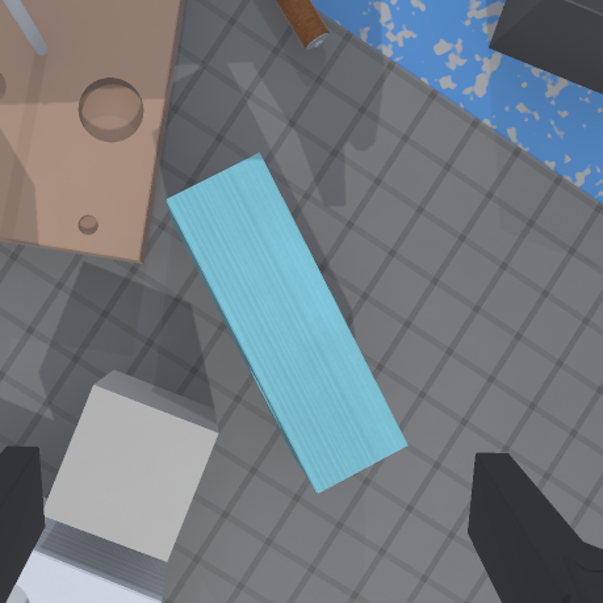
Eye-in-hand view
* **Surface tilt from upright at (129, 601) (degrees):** 90
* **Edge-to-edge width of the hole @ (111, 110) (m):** 0.021
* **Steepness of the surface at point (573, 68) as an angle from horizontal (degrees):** 90
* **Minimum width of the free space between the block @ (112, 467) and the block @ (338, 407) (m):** 0.017
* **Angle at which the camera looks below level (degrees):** 82
